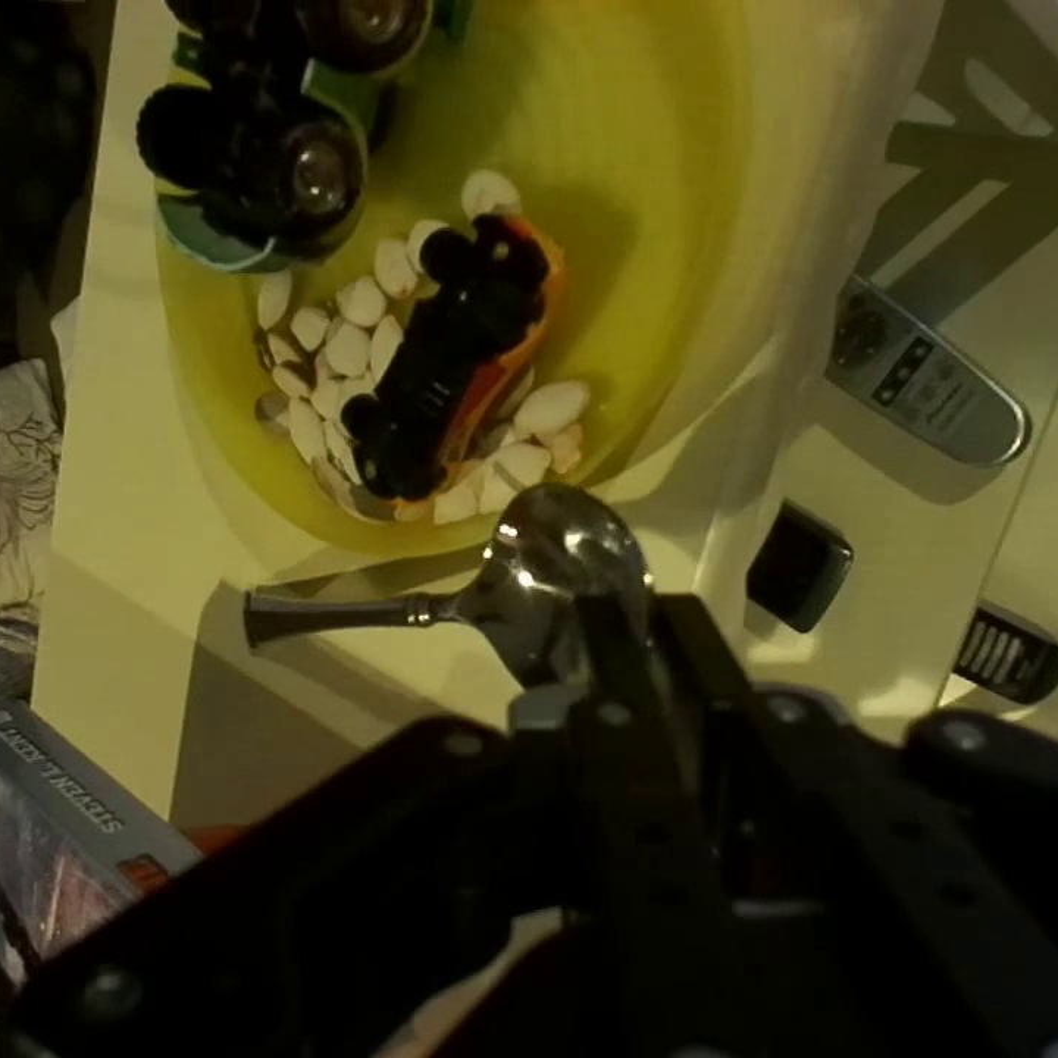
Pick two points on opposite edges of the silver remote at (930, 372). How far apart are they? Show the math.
Real span ≈ 4.6 cm
Edges: (893, 422), (951, 344)
Span in pixels = √((951 − 893)² + (422 − 344)²) = 97 px
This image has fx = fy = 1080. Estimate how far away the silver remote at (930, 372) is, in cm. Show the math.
Distance = focal length × real span / span in pixels = 1080 × 4.6 / 97 = 51.2 cm
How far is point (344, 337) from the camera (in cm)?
25.2
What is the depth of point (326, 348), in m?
0.25
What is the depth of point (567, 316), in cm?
24.0
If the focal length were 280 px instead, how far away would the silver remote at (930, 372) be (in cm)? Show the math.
Distance = focal length × real span / span in pixels = 280 × 4.6 / 97 = 13.3 cm
